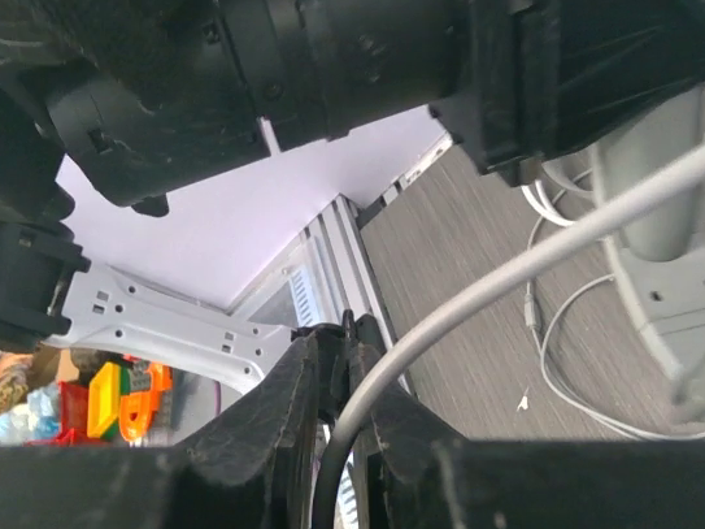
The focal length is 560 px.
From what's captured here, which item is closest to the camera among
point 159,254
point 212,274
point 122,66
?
point 122,66

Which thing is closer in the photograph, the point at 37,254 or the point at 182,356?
the point at 37,254

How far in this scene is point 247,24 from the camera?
13.8cm

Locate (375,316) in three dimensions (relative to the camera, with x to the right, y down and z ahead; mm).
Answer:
(27, 61, 656)

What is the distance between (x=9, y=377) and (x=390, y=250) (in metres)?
3.200

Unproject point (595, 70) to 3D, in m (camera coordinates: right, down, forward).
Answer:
(0.069, -0.055, 0.162)

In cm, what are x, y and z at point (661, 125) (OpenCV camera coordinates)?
(10.1, -4.5, 18.6)

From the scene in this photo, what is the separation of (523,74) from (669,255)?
0.324 feet

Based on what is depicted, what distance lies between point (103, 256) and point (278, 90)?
2.343 ft

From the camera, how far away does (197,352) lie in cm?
45.8

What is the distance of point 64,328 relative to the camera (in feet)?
1.329

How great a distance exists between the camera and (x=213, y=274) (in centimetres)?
86.1

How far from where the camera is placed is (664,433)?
1.306 feet

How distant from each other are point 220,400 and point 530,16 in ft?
2.525

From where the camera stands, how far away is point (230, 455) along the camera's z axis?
7.5 centimetres

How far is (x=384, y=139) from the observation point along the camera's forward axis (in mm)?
758

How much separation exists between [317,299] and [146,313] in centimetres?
32.8

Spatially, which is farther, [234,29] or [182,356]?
[182,356]

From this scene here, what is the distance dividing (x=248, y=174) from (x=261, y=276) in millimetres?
190

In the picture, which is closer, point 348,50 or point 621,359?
point 348,50

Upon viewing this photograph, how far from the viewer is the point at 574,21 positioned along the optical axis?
155 mm

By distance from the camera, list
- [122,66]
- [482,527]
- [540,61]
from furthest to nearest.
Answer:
[540,61], [122,66], [482,527]

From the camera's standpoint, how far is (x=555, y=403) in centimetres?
46.6
